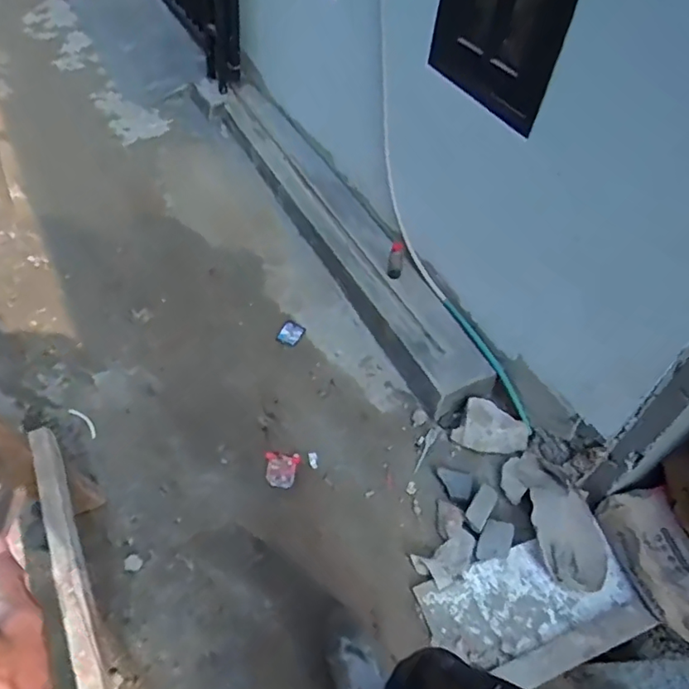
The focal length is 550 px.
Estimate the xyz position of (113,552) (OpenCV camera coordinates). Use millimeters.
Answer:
(-537, 485, 1290)

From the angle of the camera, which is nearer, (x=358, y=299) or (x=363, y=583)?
(x=363, y=583)

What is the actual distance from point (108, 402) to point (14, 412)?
239mm

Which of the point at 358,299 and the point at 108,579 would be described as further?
the point at 358,299

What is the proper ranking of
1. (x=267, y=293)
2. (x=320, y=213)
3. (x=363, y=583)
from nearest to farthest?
(x=363, y=583) < (x=267, y=293) < (x=320, y=213)

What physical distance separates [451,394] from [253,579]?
0.726m

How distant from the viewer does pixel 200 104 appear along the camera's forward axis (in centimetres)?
257.3

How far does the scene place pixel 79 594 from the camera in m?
0.898

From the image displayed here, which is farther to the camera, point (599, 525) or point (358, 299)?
point (358, 299)

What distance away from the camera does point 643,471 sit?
138.4cm

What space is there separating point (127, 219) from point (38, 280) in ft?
1.361

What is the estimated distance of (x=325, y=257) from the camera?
2055mm

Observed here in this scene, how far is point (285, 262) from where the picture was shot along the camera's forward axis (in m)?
1.922

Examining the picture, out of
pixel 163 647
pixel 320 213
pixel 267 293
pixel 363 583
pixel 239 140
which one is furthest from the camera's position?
pixel 239 140

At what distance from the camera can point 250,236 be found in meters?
1.894

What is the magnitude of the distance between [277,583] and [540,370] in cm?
86.4

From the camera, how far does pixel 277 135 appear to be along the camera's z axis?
7.948 feet

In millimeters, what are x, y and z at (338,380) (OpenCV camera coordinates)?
(-19, 112, 1728)

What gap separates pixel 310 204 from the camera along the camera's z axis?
6.951ft

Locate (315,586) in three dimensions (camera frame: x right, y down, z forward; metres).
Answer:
(-0.068, 0.580, 1.326)

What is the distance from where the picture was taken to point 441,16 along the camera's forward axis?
1.501m

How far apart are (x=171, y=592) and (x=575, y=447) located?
1.062m

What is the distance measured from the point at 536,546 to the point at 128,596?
98.0 cm
